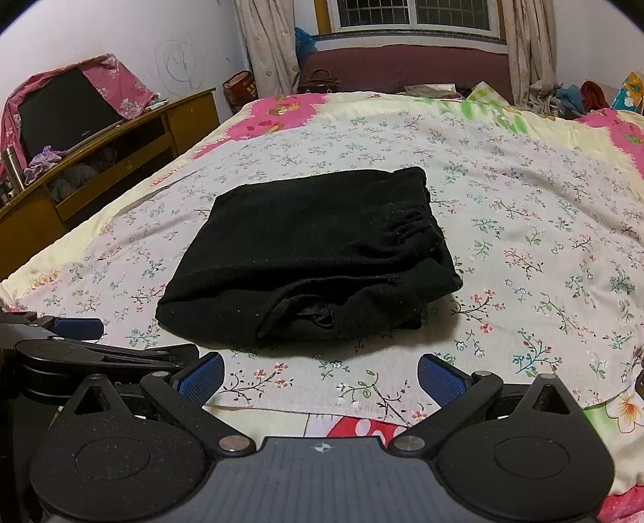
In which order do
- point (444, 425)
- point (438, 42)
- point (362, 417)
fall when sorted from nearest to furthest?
point (444, 425), point (362, 417), point (438, 42)

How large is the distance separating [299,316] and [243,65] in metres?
2.689

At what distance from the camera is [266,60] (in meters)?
1.751

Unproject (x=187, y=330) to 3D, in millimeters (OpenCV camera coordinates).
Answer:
(-136, 47, 271)

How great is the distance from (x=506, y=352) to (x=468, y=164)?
0.406 metres

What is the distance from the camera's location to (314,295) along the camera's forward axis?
0.772 ft

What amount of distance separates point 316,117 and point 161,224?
57.4cm

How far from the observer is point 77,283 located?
0.390m

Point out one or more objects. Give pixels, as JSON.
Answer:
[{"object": "barred window", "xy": [414, 17]}, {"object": "dark screen", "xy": [69, 108]}, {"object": "metal flask", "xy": [12, 167]}]

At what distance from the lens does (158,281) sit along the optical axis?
35.6 centimetres

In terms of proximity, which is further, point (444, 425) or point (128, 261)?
point (128, 261)

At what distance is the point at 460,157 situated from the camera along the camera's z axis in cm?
51.4

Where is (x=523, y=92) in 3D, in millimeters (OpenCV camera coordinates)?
(1375, -1318, 1408)

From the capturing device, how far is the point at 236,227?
33.1cm

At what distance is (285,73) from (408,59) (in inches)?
35.90

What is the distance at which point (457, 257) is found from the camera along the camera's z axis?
1.018 ft

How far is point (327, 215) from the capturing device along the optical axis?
12.59 inches

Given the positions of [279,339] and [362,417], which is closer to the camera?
[362,417]
